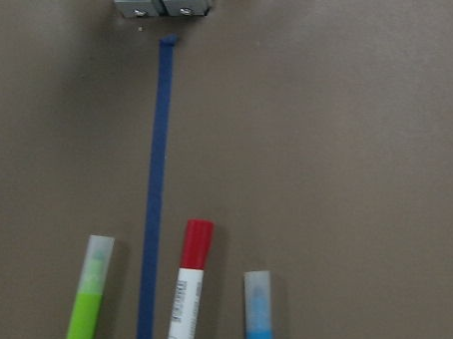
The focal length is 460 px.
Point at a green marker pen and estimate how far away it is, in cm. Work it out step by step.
Location: (82, 325)
Endpoints: (73, 307), (98, 313)
Size in the image = sqrt((98 - 73)^2 + (313 - 307)^2) = 26 px
Physical size ≈ 1.6 cm
Depth = focal length * physical size / size in the image = 460 * 1.6 / 26 = 28.3 cm
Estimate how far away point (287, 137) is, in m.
0.32
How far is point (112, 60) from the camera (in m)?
0.34
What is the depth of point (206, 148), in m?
0.32
